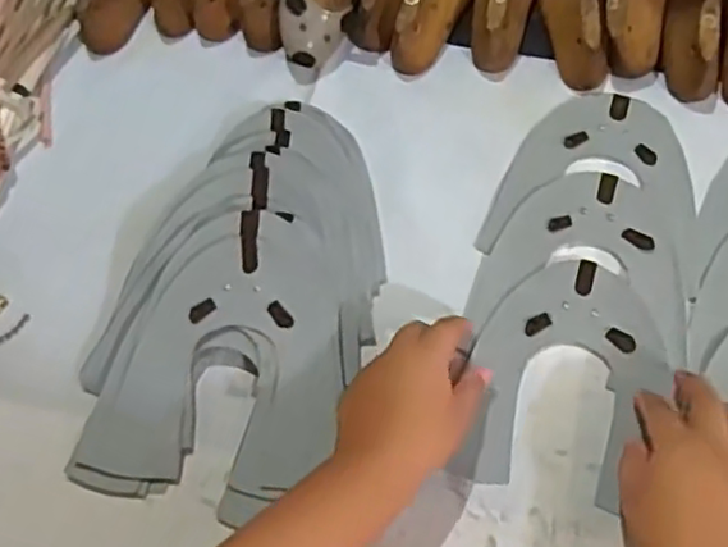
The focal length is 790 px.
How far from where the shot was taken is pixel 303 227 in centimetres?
57.6

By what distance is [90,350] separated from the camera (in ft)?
1.91

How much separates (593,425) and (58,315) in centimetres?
39.4

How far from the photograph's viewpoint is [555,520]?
500 mm

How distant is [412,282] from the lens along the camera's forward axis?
0.58 m

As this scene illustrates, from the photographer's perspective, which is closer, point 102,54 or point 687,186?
point 687,186

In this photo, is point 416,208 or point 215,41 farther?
point 215,41

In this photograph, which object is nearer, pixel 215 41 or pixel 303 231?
pixel 303 231

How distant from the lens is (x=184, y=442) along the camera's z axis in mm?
543

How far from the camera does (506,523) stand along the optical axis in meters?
0.50

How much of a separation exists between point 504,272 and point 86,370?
11.87 inches

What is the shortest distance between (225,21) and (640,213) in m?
0.38

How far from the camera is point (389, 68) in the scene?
2.182ft

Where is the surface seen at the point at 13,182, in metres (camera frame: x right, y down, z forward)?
(-0.280, -0.075, 0.654)

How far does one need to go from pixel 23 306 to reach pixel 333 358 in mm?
247

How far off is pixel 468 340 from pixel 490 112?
7.74 inches

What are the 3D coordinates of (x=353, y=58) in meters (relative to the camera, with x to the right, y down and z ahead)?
(-0.008, -0.187, 0.673)

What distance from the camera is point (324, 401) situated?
1.739ft

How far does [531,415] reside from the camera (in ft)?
1.73

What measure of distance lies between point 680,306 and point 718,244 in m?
0.06

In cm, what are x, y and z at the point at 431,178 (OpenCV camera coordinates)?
(5.4, -7.5, 61.1)
